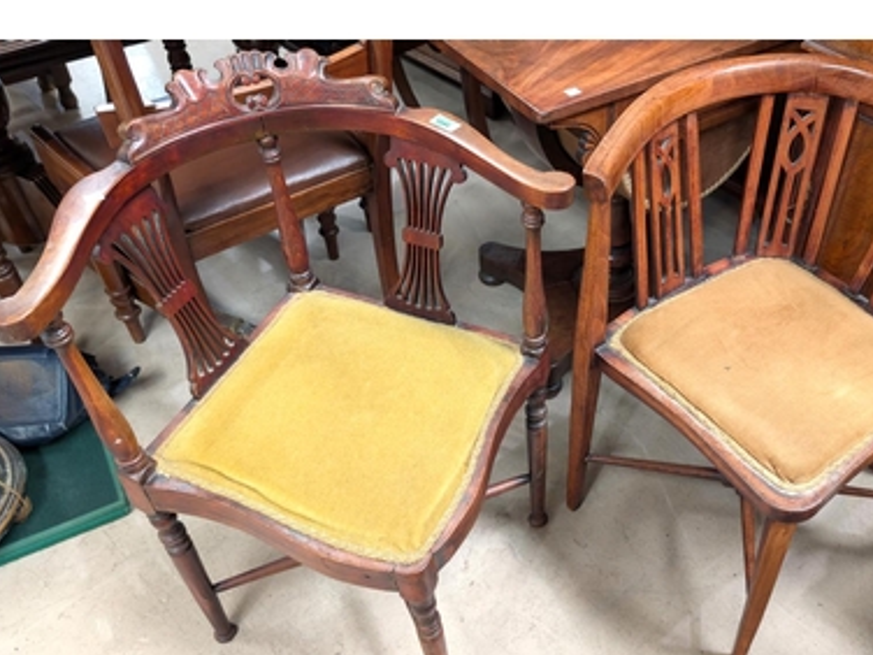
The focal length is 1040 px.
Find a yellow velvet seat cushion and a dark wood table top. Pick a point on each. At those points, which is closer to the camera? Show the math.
Yellow velvet seat cushion: pixel (349, 426), depth ≈ 139.9 cm
Dark wood table top: pixel (581, 68), depth ≈ 159.7 cm
Depths: 139.9 < 159.7
Closer: yellow velvet seat cushion
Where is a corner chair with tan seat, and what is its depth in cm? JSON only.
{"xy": [809, 286], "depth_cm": 162.1}
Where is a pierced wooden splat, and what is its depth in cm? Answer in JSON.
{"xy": [170, 284], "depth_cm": 138.8}
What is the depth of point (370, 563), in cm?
127.7
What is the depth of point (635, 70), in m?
1.587
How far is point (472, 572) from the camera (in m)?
1.790
